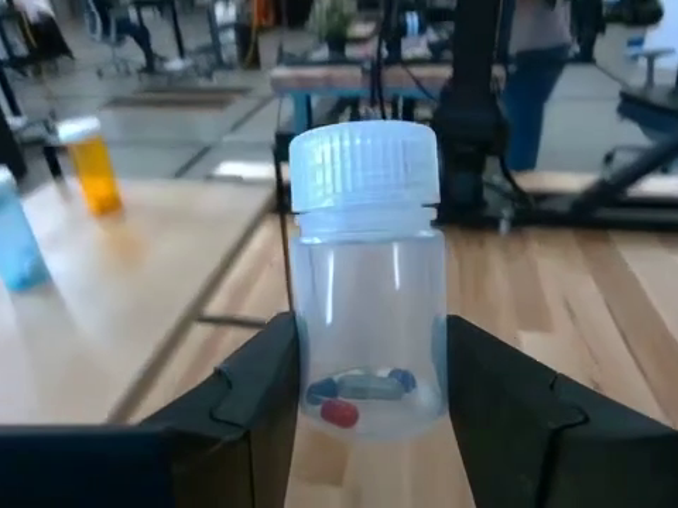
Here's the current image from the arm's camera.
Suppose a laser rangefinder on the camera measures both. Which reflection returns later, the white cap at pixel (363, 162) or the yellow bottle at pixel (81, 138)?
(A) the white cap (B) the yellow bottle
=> B
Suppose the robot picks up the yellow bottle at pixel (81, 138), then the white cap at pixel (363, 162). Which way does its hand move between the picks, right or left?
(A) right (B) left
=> A
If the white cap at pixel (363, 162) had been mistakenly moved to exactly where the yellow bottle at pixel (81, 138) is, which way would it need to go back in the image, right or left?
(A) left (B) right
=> B
